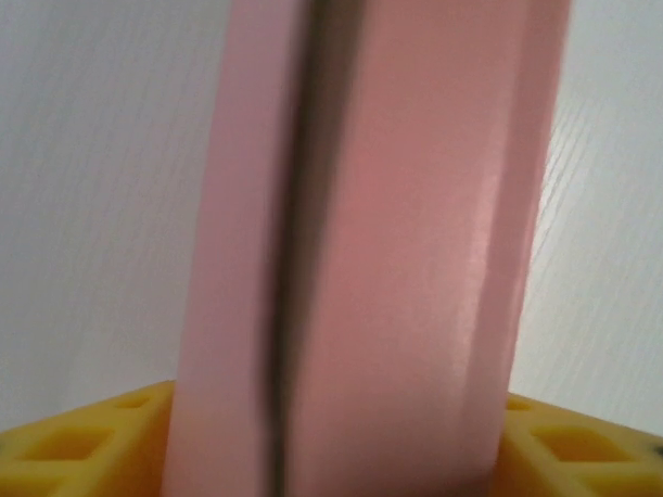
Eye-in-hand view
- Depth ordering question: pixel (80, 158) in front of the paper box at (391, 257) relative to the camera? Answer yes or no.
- No
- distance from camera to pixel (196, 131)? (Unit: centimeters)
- 15.2 cm
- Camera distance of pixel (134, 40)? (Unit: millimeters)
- 147 mm
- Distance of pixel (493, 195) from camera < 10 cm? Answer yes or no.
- Yes
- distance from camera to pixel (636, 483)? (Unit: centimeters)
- 5.9 cm
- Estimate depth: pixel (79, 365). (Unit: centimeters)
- 15.0 cm
